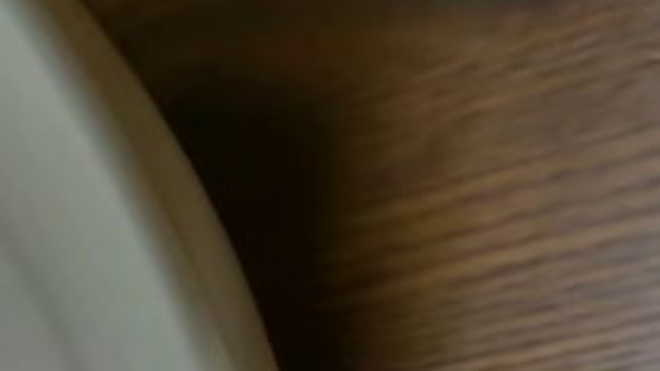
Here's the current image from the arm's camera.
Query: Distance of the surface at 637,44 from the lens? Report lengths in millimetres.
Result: Approximately 88 millimeters
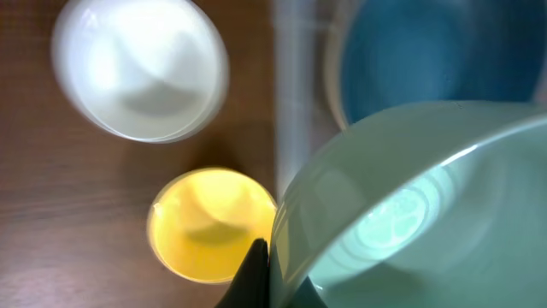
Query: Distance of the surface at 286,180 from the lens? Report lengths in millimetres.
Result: Approximately 315 millimeters
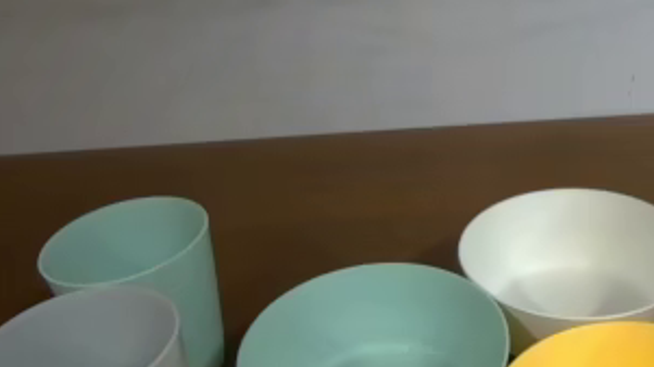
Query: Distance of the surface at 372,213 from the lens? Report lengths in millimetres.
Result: Approximately 503 millimeters
